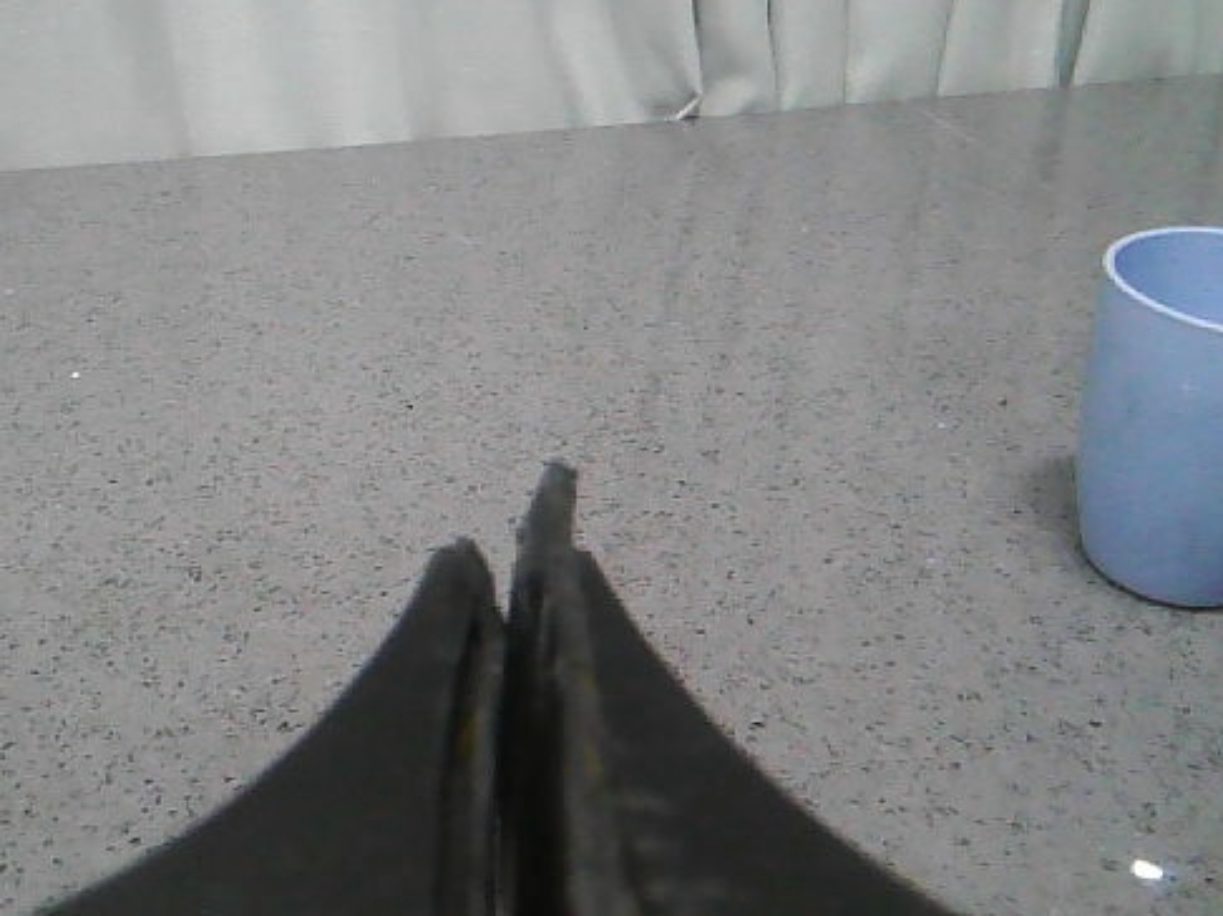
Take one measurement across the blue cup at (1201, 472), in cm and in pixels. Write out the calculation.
True size ≈ 12.2 cm
Edges: (1201, 227), (1201, 607)
Size in the image = 607 − 227 = 380 px
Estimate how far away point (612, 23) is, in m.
0.818
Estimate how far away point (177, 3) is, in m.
0.756
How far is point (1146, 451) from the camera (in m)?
0.376
